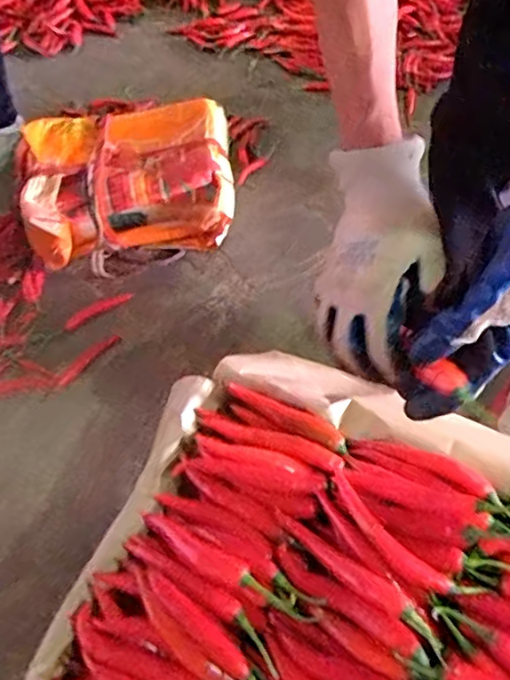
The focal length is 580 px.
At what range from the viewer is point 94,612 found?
497mm

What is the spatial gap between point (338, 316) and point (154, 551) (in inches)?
10.46

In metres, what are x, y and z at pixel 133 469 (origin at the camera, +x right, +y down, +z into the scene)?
(-0.175, 0.189, 0.908)

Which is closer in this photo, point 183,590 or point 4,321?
point 183,590

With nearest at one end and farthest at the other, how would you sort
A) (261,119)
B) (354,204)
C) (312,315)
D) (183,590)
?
(354,204) → (183,590) → (312,315) → (261,119)

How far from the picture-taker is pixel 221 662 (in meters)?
0.45

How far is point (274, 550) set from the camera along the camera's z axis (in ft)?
1.59

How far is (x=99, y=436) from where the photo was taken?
929mm

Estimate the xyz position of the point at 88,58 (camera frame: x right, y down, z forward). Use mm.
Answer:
(-404, -696, 1446)

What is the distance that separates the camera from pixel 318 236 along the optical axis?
3.453 ft

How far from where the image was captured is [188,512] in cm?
53.0

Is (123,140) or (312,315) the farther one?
(123,140)

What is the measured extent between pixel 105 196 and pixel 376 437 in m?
0.69

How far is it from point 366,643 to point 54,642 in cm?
24.9

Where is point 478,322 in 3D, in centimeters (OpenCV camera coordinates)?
(13.2, -1.1, 32.9)

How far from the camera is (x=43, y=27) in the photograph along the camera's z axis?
151.4 centimetres

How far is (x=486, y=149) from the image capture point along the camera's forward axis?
1.815 ft

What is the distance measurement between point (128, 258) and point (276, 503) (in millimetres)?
682

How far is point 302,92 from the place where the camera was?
1.28 metres

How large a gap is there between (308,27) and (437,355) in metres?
1.27

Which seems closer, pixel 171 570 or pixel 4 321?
pixel 171 570

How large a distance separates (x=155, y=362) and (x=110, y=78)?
31.29 inches

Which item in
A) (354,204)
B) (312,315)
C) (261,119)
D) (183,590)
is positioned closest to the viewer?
(354,204)
